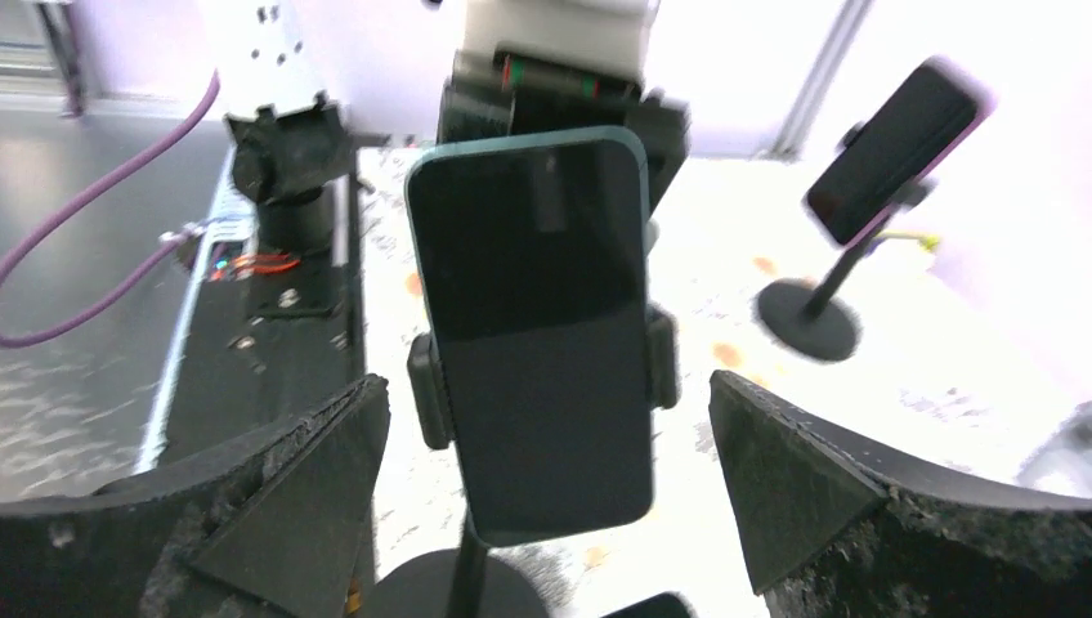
Query: What depth does the camera see the black phone @ (528, 202) at?
(A) 16.2 centimetres
(B) 34.2 centimetres
Result: (A)
Query: Would you mind estimating how wide the black phone @ (528, 202) is?
(A) 6.7 centimetres
(B) 4.8 centimetres
(C) 9.5 centimetres
(D) 3.4 centimetres
Result: (A)
